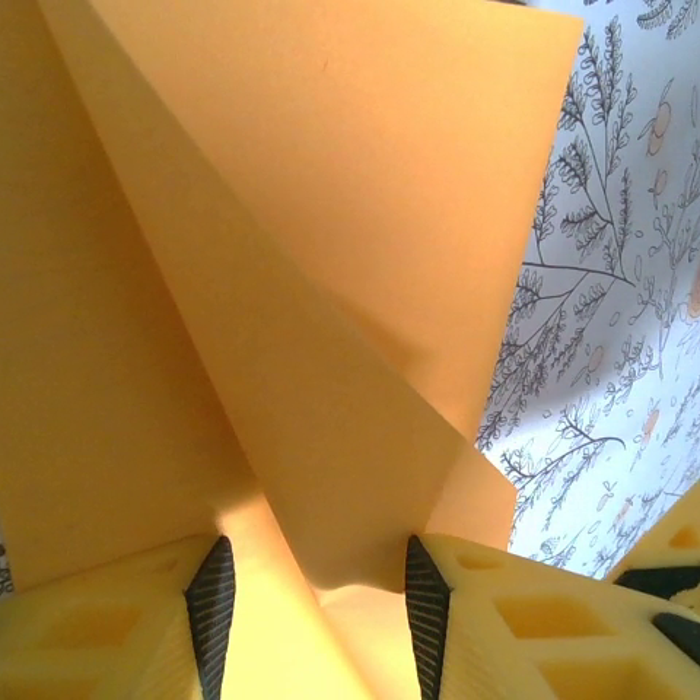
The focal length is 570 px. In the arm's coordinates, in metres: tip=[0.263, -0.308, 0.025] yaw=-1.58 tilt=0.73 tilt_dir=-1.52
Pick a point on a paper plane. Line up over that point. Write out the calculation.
Paper plane: pixel (276, 292)
Where the gripper would land: (303, 546)
Gap right in the image ≈ -0.003 m
Gap up in the image ≈ 0.046 m
Image right, in the arm's axes = (cos(yaw), sin(yaw)) = (cos(-1.58), sin(-1.58)) = (-0.009, -1.000)
Image up, in the arm's axes = (-sin(yaw), cos(yaw)) = (1.000, -0.009)
Move = gap right × image right + gap up × image up = -0.003 × (-0.009, -1.000) + 0.046 × (1.000, -0.009) = (0.046, 0.003) m
Target = tip + move = (0.263, -0.308) + (0.046, 0.003) = (0.309, -0.305) m
Distance to move = √(0.046² + 0.003²) = 0.046 m
Lined up to begin with (within 0.02 m)? 0.046 ≥ 0.02, so no
